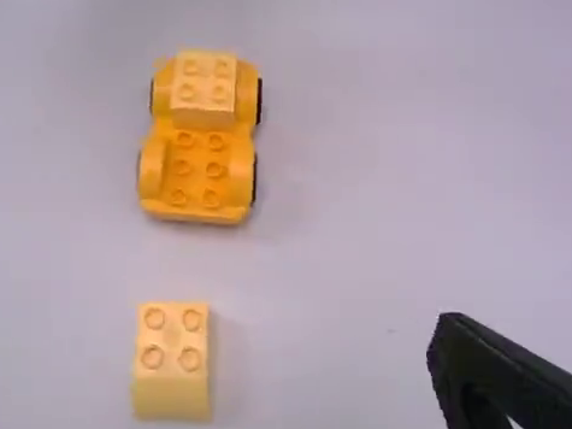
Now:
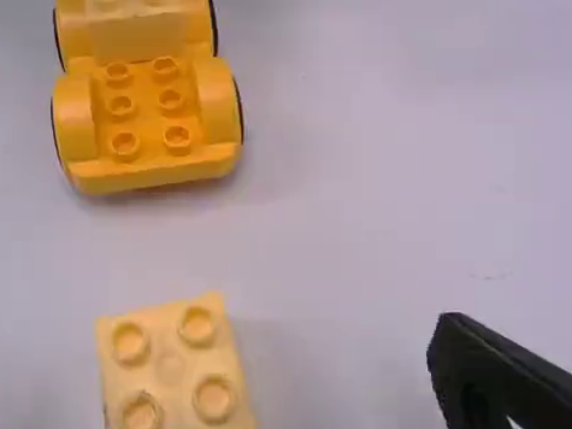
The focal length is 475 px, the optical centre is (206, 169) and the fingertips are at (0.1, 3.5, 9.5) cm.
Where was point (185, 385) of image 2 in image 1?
[177, 347]
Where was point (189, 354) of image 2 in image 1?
[183, 333]
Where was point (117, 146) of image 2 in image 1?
[173, 196]
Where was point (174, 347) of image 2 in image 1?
[176, 327]
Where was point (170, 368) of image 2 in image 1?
[172, 336]
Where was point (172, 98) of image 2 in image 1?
[214, 168]
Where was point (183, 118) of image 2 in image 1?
[218, 184]
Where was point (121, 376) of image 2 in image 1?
[147, 333]
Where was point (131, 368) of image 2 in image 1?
[154, 330]
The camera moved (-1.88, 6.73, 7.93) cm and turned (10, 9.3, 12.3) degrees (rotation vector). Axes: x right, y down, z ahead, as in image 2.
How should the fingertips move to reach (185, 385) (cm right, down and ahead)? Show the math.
In image 1: (177, 347)
Lens distortion: small
With the camera's turn undone = (177, 347) rotated by (-10, -9.3, -12.3) degrees = (145, 464)
Disparity in y = 464 - 385 = 79 px
Pixels from centre = 464 - 169 = 295 px
Depth = (focal length * move down - pixels from centre * move ahead) / disparity = (475 * 6.73 - 295 * 7.93) / 79 = (3196.75 - 2339.35) / 79 = 857.4 / 79 = 10.9 cm
Right of the camera = (x - centre x) * depth / focal length = (185 - 206) * 10.9 / 475 = -0.5 cm
Down from the camera = (y - centre y) * depth / focal length = (385 - 169) * 10.9 / 475 = 5.0 cm
From the fingertips = (right, down, depth) - fingertips = (-0.5, 5.0, 10.9) - (0.1, 3.5, 9.5) = (-0.6, 1.5, 1.4) cm
Between the fingers? no
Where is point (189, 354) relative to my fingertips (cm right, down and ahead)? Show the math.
In image 1: (183, 333)
Lens distortion: small
With the camera's turn undone = (183, 333) rotated by (-10, -9.3, -12.3) degrees = (149, 446)
Disparity in y = 446 - 354 = 92 px
Pixels from centre = 446 - 169 = 277 px
Depth = (focal length * move down - pixels from centre * move ahead) / disparity = (475 * 6.73 - 277 * 7.93) / 92 = (3196.75 - 2196.61) / 92 = 1000.14 / 92 = 10.9 cm
Right of the camera = (x - centre x) * depth / focal length = (189 - 206) * 10.9 / 475 = -0.4 cm
Down from the camera = (y - centre y) * depth / focal length = (354 - 169) * 10.9 / 475 = 4.2 cm
From the fingertips = (right, down, depth) - fingertips = (-0.4, 4.2, 10.9) - (0.1, 3.5, 9.5) = (-0.5, 0.7, 1.4) cm
Between the fingers? maybe
